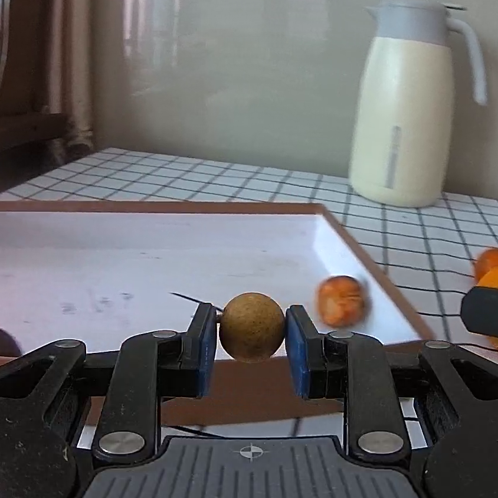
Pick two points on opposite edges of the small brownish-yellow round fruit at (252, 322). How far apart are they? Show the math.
Real size ≈ 2.3 cm
Endpoints: (247, 362), (256, 293)
Size in the image = √((256 − 247)² + (362 − 293)²) = 70 px
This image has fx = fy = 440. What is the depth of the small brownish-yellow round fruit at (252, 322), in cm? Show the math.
Depth = focal length × real size ÷ size in the image = 440 × 2.3 ÷ 70 = 14.5 cm
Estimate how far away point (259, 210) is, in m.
0.399
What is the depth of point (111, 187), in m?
0.561
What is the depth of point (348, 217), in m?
0.514
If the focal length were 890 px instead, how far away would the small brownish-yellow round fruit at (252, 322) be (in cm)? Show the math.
Depth = focal length × real size ÷ size in the image = 890 × 2.3 ÷ 70 = 29.2 cm
